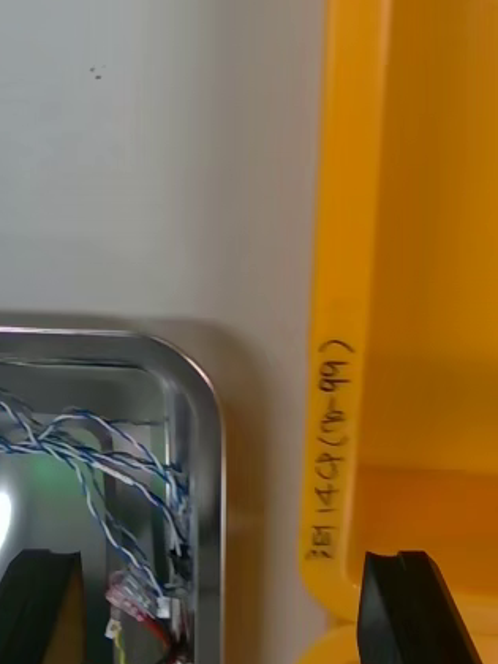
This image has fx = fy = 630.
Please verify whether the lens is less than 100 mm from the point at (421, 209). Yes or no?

no

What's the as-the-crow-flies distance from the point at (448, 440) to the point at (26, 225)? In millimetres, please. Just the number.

195

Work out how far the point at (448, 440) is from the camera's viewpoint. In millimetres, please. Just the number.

267

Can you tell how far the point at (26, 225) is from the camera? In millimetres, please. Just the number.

247

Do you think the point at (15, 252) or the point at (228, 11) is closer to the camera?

point at (228, 11)

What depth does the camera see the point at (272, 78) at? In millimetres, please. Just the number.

221

